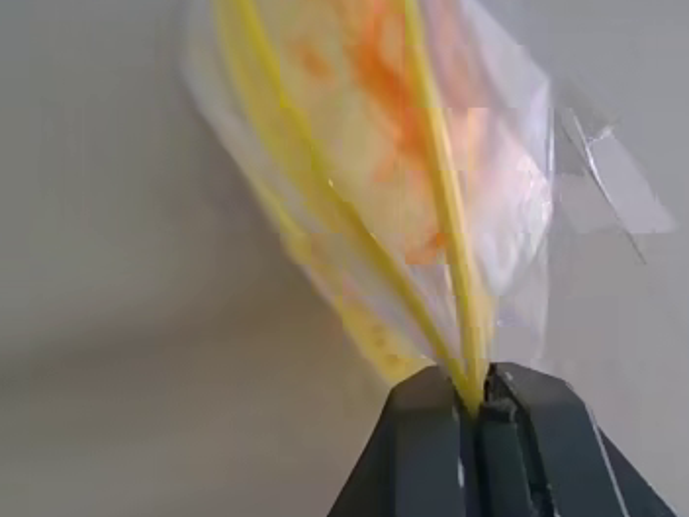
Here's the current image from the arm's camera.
Question: How far does the point at 102,494 lie from the point of view of this shot (mm)?
Answer: Maybe 135 millimeters.

Question: From where this photo was taken, how far away is the point at 462,422 (mm)?
Answer: Around 74 millimeters.

Question: Say the depth of the point at 531,516. Answer in mm.
Answer: 65 millimeters, roughly.

Question: Estimate the camera's range to the point at 644,322. Answer in mm.
Answer: Somewhere near 255 millimeters.

Question: How far from the camera would you say the point at 128,337 is (mm)?
Answer: It's 152 millimeters away.

